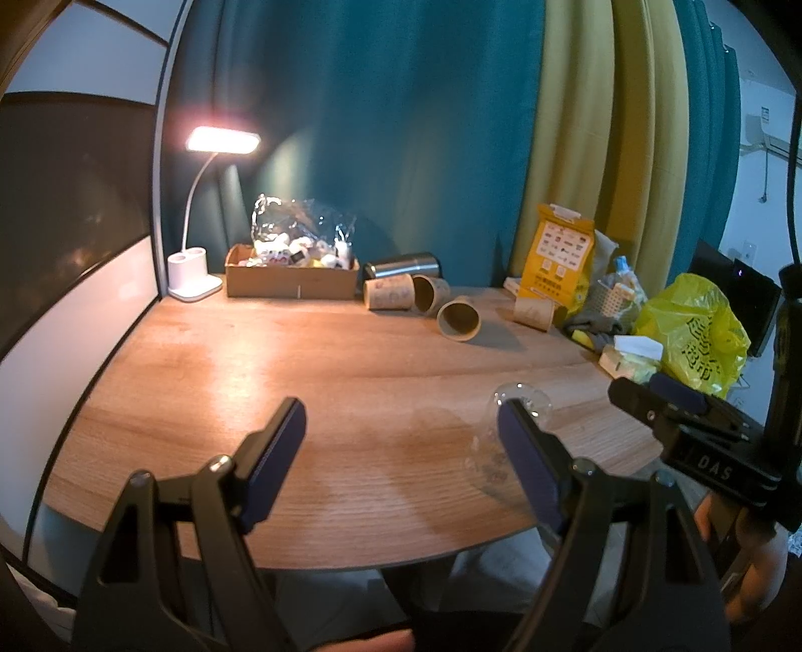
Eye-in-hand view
width of the cup at (457, 318) (inches)	3.0
the lamp at (190, 281) depth from viewpoint (inches)	20.0
